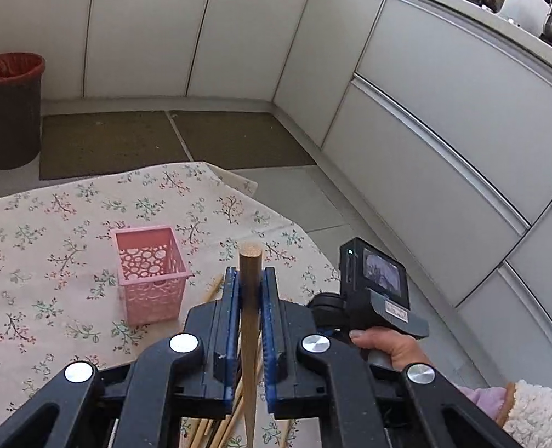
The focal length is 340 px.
quick check: the surface at [127, 120] or the surface at [201, 327] closer to cam? Tell me briefly.
Answer: It's the surface at [201, 327].
quick check: the surface at [268, 71] or the surface at [487, 69] closer to cam? Tell me briefly.
Answer: It's the surface at [487, 69].
quick check: the surface at [232, 137] or the surface at [518, 285] closer to cam? Tell me briefly.
Answer: It's the surface at [518, 285].
Distance of the surface at [239, 77] from the lens in cm? Tell me briefly.
Answer: Roughly 128.0 centimeters from the viewpoint.
